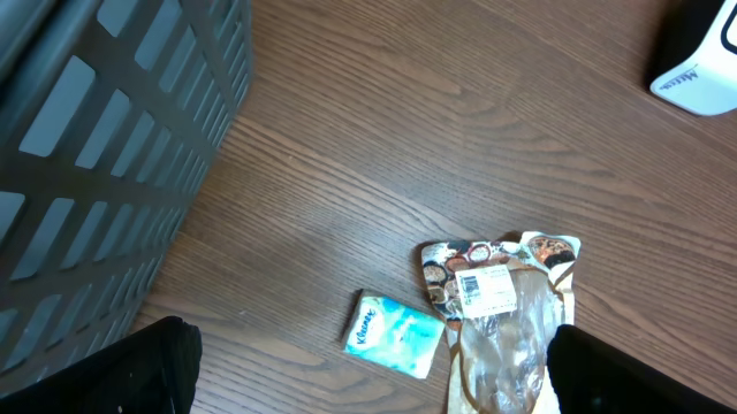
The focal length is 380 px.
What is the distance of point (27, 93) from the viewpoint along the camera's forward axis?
0.289ft

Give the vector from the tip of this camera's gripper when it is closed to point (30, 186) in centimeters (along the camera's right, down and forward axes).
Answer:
(-9.4, -4.0, 0.8)

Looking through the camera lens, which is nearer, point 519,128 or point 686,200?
point 519,128

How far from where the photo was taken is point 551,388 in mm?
328

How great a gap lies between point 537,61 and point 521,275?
0.722 feet

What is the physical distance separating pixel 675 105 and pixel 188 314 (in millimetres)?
537

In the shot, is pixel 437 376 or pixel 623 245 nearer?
pixel 437 376

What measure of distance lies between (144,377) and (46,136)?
7.2 centimetres

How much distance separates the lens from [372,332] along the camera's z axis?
0.307 meters

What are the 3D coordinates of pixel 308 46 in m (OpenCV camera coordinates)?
(-0.057, -0.149, 0.342)

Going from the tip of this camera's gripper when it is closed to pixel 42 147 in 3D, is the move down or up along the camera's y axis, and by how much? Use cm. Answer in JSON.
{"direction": "up", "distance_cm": 5.0}

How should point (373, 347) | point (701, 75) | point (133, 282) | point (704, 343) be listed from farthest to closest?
point (704, 343) → point (701, 75) → point (373, 347) → point (133, 282)

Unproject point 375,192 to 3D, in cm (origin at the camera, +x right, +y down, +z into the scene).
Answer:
(0.5, -1.4, 34.4)

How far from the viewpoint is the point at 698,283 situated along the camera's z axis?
0.398 m

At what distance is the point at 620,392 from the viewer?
0.070 metres

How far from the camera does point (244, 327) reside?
31.8cm

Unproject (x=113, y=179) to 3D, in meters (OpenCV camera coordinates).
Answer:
(-0.106, -0.012, 0.153)

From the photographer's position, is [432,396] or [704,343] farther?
[704,343]

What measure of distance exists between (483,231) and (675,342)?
24.5cm

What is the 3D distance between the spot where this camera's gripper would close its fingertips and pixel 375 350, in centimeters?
22.7

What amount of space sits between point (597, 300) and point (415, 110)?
265 millimetres

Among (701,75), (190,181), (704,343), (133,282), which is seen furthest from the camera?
(704,343)

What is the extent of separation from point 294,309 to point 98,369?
0.268 m

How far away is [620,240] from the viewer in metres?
0.385

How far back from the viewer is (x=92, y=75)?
4.28 inches

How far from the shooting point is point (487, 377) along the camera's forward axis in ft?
1.073

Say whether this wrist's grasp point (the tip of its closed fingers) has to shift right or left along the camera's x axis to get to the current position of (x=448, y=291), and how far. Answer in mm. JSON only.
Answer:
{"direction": "right", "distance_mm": 68}
